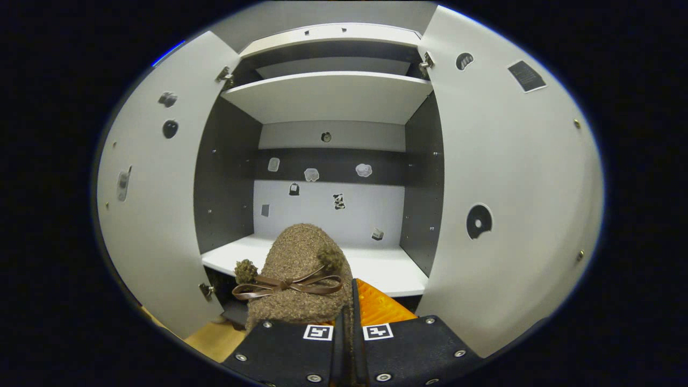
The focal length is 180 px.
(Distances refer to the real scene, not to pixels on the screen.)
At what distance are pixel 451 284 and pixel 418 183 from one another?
29.0 cm

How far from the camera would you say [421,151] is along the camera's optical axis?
1.243ft

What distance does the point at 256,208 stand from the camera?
1.796 ft

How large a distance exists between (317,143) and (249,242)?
0.418m

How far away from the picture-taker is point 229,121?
34.1 cm

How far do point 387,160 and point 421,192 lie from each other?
19.2cm

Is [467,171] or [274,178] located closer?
[467,171]

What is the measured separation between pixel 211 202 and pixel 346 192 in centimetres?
39.5

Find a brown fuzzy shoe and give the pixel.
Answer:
(298,274)

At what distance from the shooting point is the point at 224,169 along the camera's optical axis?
37.1cm

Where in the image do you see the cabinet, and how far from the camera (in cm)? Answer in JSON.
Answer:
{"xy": [333, 97], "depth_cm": 36.0}

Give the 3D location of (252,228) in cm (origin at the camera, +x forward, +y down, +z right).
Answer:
(54.5, 12.5, -33.1)

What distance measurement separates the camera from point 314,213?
0.542 metres

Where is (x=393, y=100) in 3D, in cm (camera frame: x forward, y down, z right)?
(35.7, -28.2, 12.4)

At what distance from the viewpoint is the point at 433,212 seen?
30.9 centimetres

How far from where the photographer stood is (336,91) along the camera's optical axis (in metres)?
0.331

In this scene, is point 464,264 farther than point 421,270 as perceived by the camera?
No

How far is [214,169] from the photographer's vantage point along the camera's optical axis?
1.080 ft

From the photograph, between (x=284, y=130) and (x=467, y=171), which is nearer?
(x=467, y=171)
